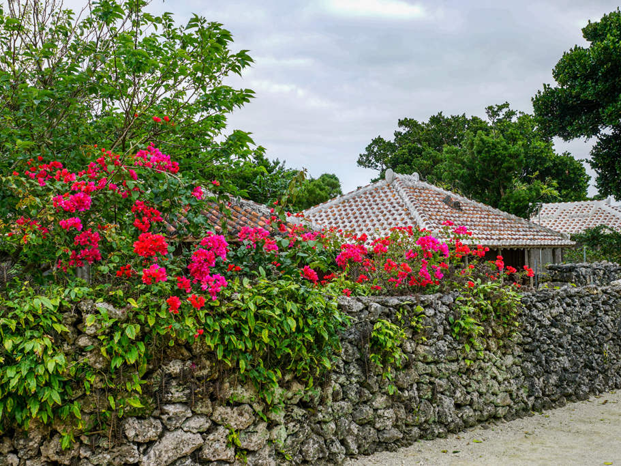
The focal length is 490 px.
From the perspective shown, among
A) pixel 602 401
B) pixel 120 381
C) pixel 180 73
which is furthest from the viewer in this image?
pixel 602 401

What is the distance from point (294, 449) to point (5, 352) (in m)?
2.78

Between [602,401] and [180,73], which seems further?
[602,401]

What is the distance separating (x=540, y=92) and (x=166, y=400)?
53.8 feet

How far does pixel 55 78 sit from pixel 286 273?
11.9 ft

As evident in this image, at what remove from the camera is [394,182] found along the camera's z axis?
59.2 feet

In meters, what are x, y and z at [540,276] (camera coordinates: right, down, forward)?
(6.70, 1.27, 14.18)

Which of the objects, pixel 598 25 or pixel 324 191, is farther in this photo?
pixel 324 191

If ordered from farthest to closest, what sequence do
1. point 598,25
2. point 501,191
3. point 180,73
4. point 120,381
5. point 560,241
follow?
point 501,191 > point 560,241 > point 598,25 > point 180,73 > point 120,381

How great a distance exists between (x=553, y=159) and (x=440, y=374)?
97.8 ft

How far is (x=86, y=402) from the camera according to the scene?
412 centimetres

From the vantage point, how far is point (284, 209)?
553cm

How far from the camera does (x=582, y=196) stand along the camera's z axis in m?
35.7

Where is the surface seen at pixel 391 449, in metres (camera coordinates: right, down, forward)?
(0.94, 2.52, 5.69)

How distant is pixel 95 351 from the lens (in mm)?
4160

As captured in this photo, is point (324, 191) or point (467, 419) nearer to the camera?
point (467, 419)

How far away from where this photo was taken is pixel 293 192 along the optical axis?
5220 millimetres

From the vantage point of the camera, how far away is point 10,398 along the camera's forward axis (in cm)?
382

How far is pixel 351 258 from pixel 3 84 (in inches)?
183

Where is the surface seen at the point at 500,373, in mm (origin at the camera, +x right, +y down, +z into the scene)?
(2706, 1997, 6931)

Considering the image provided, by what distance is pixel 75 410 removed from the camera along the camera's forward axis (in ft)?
13.1

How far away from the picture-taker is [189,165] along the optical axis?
7.20m

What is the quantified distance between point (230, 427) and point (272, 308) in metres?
1.16
